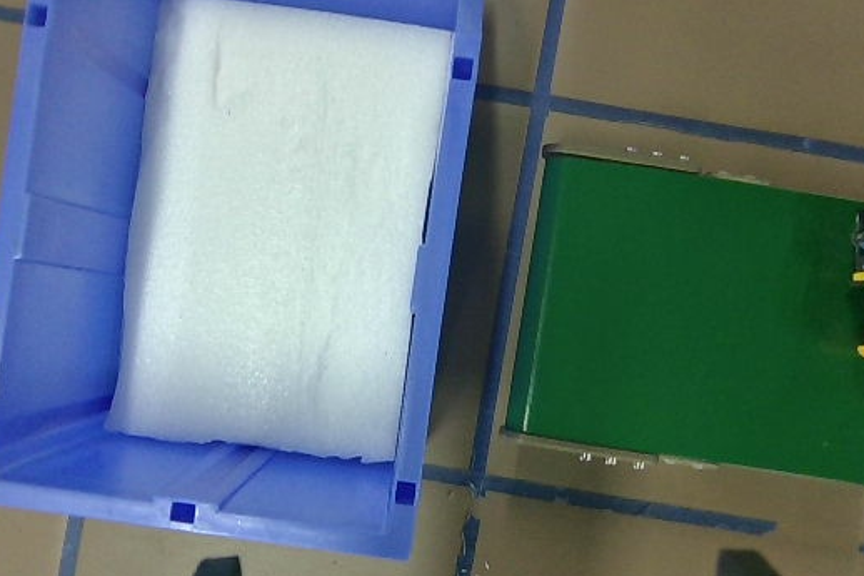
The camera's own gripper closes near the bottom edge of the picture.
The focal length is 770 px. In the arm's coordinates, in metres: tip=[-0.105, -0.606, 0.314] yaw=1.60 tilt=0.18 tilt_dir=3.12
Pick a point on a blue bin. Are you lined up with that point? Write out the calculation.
Blue bin: pixel (39, 449)
Spot straight below the gripper: (435, 422)
Offset right in the picture ≈ -0.197 m
Offset up in the picture ≈ 0.001 m
Picture right, in the arm's axes = (cos(yaw), sin(yaw)) = (cos(1.60), sin(1.60)) = (-0.029, 1.000)
Picture up, in the arm's axes = (-sin(yaw), cos(yaw)) = (-1.000, -0.029)
Move = offset right × picture right + offset up × picture up = -0.197 × (-0.029, 1.000) + 0.001 × (-1.000, -0.029) = (0.005, -0.197) m
Goal = tip + move = (-0.105, -0.606) + (0.005, -0.197) = (-0.100, -0.803) m
Distance to move = √(0.005² + (-0.197)²) = 0.197 m
Lined up (within 0.02 m)? 0.197 ≥ 0.02, so no
